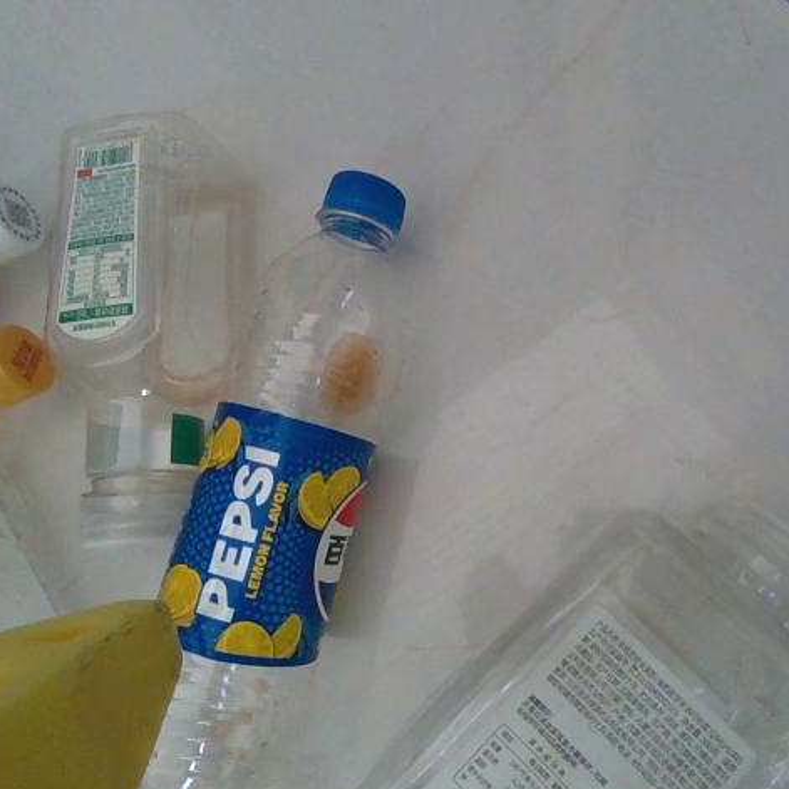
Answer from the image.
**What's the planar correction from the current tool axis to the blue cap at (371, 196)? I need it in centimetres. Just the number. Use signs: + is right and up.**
-4.7, 3.1

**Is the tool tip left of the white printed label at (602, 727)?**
yes

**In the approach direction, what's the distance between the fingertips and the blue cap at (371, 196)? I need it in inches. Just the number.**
7.0

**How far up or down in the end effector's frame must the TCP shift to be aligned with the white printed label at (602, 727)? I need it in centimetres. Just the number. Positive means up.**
-9.2

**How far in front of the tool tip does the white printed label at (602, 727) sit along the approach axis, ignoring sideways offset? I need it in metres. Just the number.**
0.054

